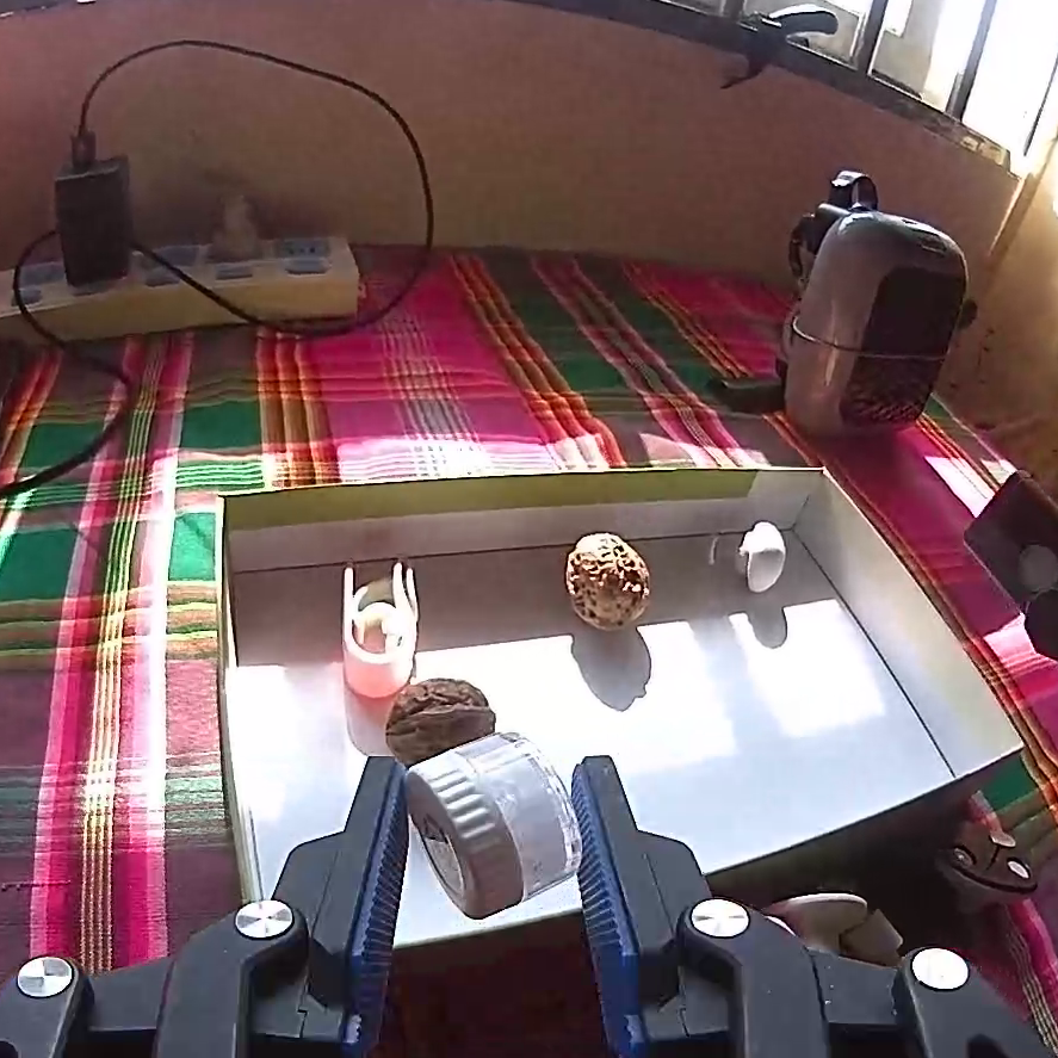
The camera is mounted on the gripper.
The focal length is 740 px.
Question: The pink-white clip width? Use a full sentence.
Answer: The physical width of the pink-white clip comes out to 2.3 centimeters.

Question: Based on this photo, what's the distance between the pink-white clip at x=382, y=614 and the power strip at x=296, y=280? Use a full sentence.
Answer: distance from the pink-white clip at x=382, y=614 to the power strip at x=296, y=280 is roughly 24.5 centimeters

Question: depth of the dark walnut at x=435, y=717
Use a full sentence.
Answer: Measured from the camera, the dark walnut at x=435, y=717 is 19.1 centimeters away.

